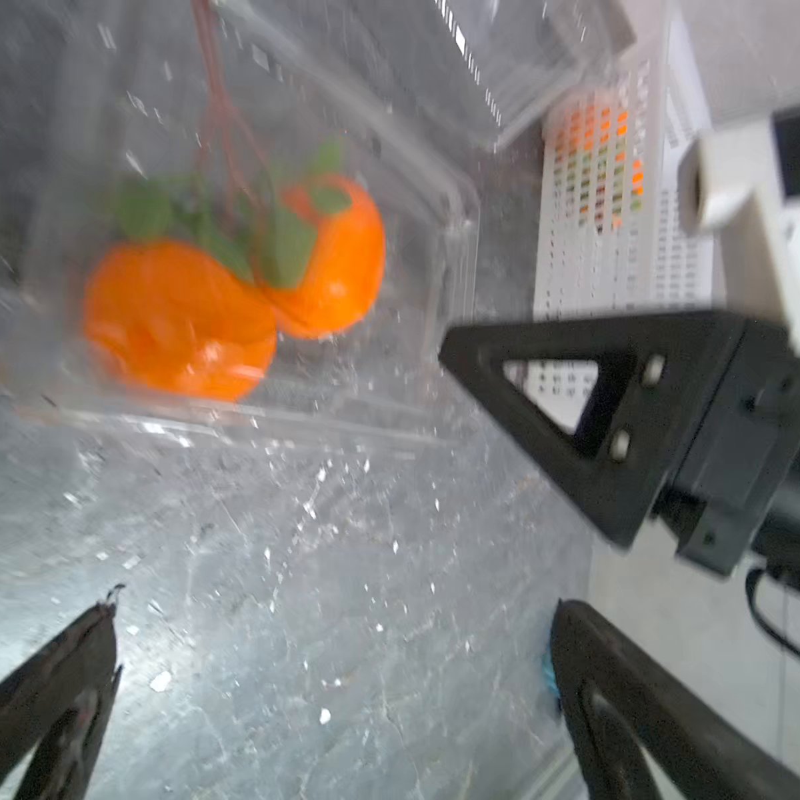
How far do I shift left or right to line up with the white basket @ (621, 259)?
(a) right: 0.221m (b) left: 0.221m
a
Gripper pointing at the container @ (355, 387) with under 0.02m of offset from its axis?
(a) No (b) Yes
a
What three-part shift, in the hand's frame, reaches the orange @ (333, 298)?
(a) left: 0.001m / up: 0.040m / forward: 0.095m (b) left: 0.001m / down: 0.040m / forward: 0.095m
a
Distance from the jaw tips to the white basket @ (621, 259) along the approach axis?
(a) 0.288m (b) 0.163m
a
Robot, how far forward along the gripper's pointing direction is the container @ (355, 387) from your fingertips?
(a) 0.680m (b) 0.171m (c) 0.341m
b
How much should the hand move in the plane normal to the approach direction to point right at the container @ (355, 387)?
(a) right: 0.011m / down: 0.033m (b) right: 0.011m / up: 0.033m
a
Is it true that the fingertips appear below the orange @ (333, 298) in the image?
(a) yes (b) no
a
